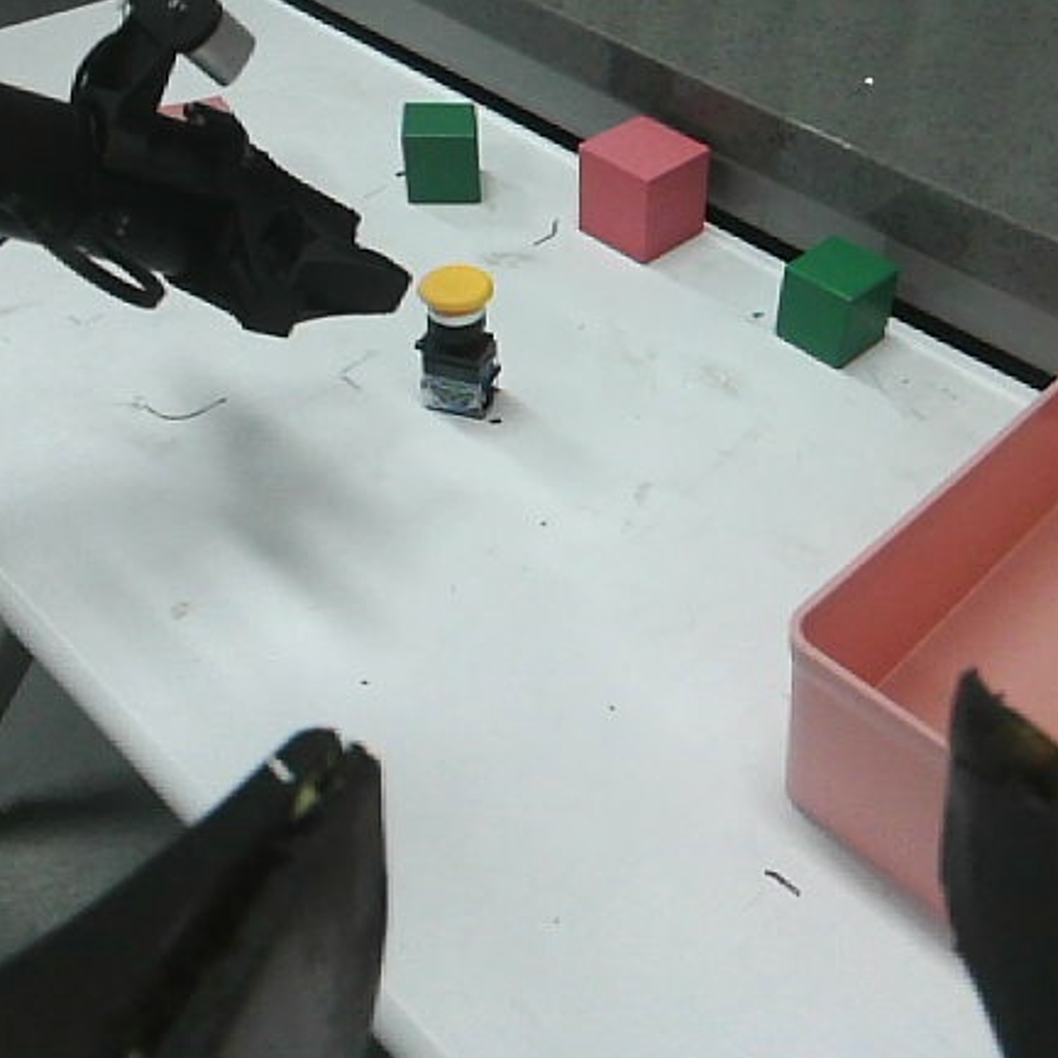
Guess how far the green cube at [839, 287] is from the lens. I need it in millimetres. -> ~671 mm
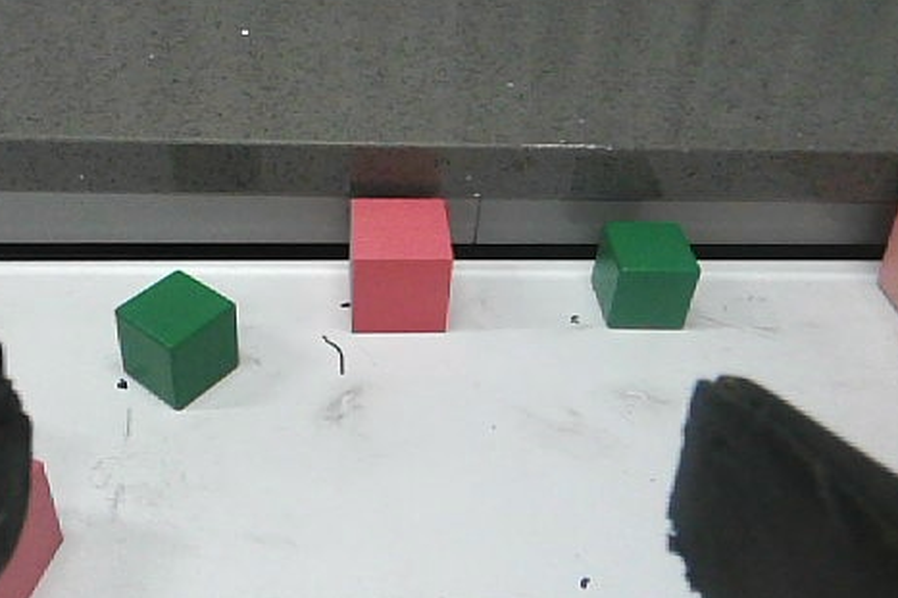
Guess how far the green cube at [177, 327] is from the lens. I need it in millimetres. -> ~509 mm
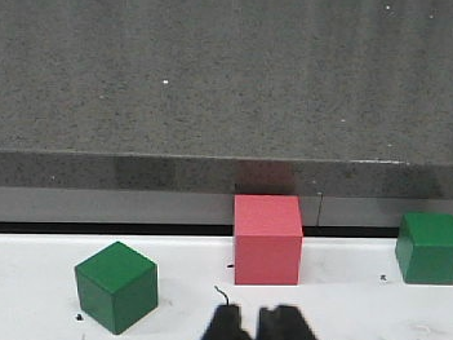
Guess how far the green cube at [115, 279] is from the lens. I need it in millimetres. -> ~509 mm
